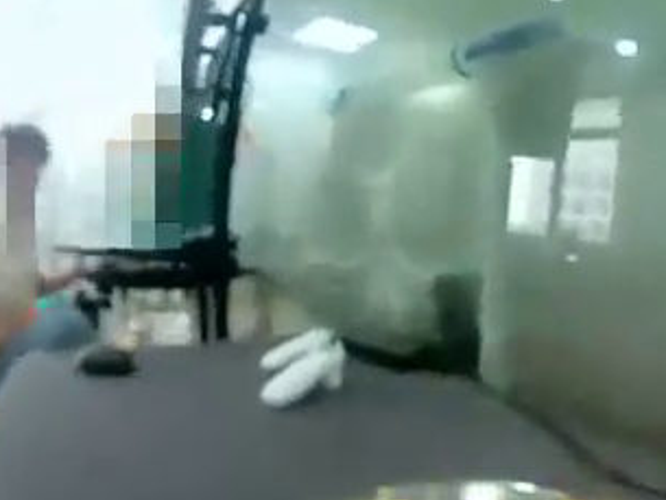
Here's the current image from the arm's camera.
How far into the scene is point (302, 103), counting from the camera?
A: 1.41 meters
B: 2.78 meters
A
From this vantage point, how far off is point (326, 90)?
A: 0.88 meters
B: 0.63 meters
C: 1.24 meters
C
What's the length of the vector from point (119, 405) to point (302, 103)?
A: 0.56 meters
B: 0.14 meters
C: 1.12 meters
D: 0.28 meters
C
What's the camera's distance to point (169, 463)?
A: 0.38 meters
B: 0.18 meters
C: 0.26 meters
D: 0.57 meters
A
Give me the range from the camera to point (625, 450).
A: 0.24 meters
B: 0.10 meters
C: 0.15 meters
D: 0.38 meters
D
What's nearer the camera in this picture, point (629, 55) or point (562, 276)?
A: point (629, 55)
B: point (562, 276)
A
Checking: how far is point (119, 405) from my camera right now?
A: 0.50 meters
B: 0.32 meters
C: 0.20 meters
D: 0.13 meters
A
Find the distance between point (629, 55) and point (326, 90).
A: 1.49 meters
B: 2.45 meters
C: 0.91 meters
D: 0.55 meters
C
